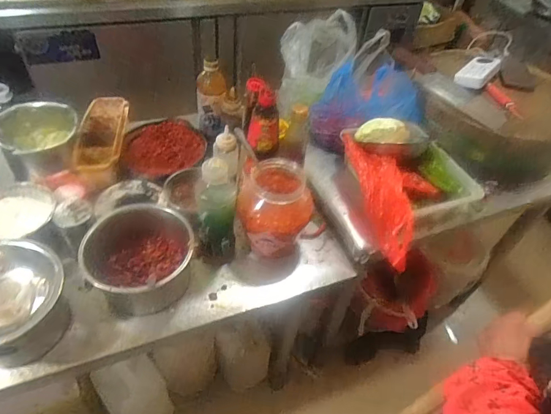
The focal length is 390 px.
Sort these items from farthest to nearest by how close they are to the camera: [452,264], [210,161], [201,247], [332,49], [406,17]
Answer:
[406,17], [452,264], [332,49], [201,247], [210,161]

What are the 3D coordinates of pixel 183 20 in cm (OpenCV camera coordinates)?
(-37.8, -76.9, 159.7)

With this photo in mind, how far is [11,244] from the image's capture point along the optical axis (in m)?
0.595

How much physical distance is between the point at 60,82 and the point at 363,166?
1.399 m

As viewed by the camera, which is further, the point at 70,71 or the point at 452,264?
the point at 70,71

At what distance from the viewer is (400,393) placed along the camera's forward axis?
139.2cm

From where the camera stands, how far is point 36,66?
1.478 metres

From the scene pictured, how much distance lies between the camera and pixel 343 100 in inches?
34.57

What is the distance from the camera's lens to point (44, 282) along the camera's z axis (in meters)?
0.597

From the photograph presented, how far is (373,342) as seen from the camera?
1.415 meters

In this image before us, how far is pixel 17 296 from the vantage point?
0.588 metres

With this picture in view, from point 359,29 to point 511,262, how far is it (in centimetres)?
133.5

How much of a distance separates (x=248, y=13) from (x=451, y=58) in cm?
95.1

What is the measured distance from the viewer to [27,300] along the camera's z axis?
23.02 inches

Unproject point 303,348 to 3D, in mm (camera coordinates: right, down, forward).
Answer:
(96, 490, 1337)

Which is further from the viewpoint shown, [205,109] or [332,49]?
[332,49]

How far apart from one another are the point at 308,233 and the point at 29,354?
52.5 centimetres

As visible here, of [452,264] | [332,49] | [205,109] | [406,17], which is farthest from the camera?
[406,17]

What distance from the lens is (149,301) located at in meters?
0.680

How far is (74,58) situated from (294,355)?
1.375m

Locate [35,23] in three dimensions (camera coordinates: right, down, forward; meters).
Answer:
(-0.820, -0.627, 1.323)

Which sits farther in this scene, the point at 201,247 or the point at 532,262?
the point at 532,262

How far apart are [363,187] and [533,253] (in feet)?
4.908
